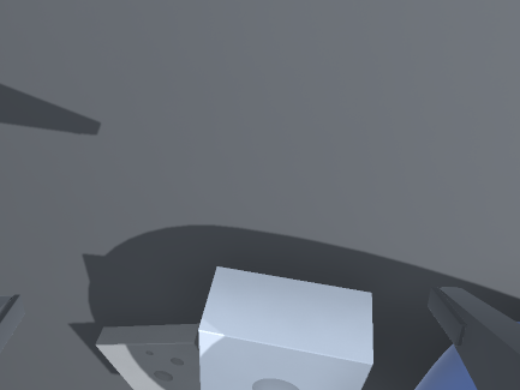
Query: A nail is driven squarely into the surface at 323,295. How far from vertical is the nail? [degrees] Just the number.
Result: 90
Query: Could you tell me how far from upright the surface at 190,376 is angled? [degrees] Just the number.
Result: 90
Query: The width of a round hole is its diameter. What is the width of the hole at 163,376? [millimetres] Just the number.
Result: 13
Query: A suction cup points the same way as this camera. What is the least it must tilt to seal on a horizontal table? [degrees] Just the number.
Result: 40
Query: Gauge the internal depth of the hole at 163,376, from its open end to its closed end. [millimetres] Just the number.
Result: 4
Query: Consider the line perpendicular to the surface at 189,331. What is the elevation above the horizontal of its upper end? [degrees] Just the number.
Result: 0
